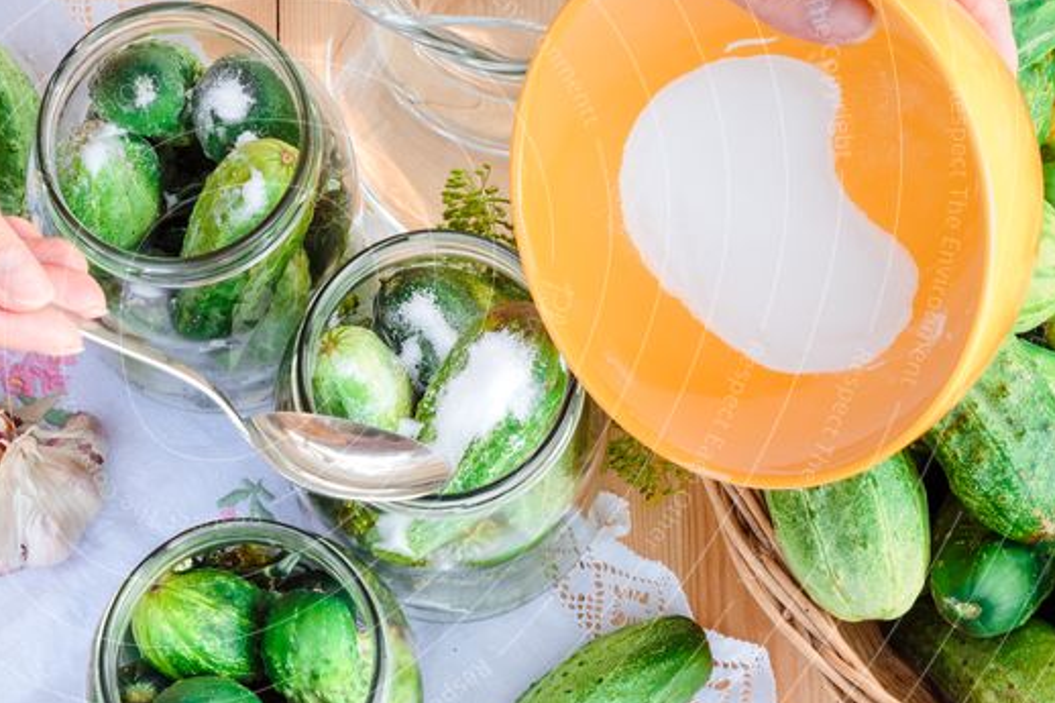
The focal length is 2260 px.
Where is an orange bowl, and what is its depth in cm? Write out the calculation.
Pixel: (884, 164)
Endpoints: (518, 229), (1039, 204)
Size in the image = √((1039 - 518)² + (229 - 204)²) = 522 px
Real size ≈ 14.9 cm
Depth = focal length · real size / size in the image = 2260 · 14.9 / 522 = 64.5 cm
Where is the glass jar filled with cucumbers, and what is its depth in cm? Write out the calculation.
Pixel: (194, 186)
Endpoints: (133, 11), (267, 398)
Size in the image = √((267 - 133)² + (398 - 11)²) = 410 px
Real size ≈ 12.3 cm
Depth = focal length · real size / size in the image = 2260 · 12.3 / 410 = 67.8 cm
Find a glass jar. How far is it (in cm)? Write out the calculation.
Pixel: (233, 267)
Endpoints: (143, 7), (261, 402)
Size in the image = √((261 - 143)² + (402 - 7)²) = 412 px
Real size ≈ 12.5 cm
Depth = focal length · real size / size in the image = 2260 · 12.5 / 412 = 68.6 cm
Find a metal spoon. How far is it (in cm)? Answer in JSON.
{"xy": [267, 430], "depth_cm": 67.0}
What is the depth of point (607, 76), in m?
0.667
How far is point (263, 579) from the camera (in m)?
0.682
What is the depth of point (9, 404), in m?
0.759
